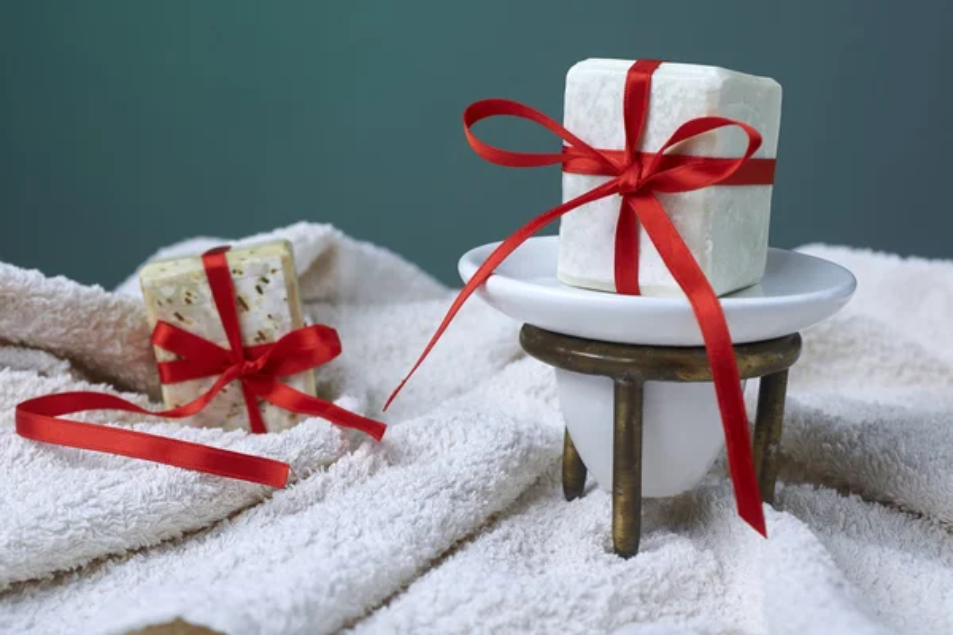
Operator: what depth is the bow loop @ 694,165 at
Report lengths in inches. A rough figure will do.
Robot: 18
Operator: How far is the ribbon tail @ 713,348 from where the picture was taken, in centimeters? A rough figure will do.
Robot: 43
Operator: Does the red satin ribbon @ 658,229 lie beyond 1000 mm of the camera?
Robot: No
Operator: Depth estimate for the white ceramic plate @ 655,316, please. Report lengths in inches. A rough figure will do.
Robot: 17
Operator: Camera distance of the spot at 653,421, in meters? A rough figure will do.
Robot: 0.48
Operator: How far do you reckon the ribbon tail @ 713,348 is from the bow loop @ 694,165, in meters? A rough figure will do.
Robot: 0.05
